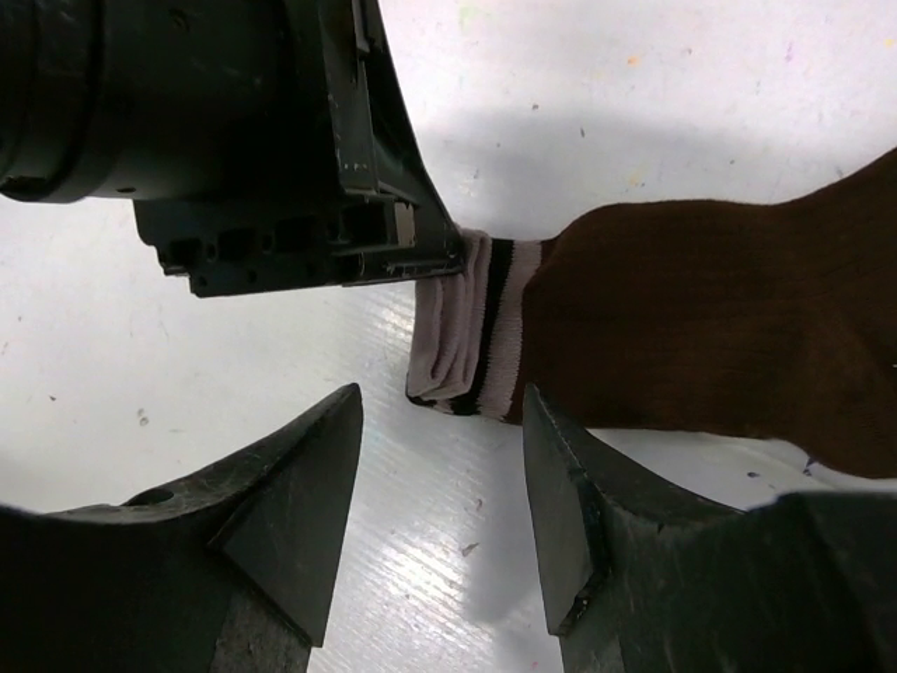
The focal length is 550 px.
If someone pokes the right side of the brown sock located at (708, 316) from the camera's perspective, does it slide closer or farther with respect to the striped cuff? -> closer
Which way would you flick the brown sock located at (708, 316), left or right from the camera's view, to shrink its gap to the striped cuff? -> left
